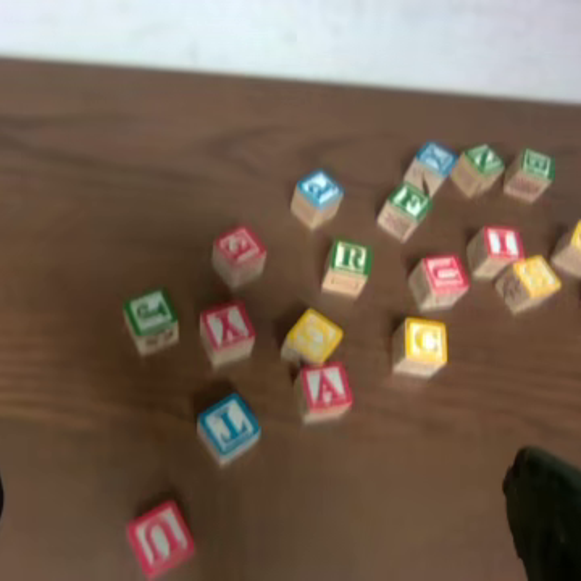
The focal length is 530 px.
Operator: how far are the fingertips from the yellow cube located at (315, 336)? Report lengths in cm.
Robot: 27.2 centimeters.
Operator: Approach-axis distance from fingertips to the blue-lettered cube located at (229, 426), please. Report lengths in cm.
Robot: 18.7 centimeters.
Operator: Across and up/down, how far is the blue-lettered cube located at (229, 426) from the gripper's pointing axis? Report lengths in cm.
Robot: 1.2 centimeters to the left / 14.8 centimeters down.
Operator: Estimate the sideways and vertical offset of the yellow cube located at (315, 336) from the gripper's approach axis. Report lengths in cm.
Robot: 4.6 centimeters to the right / 11.6 centimeters down.
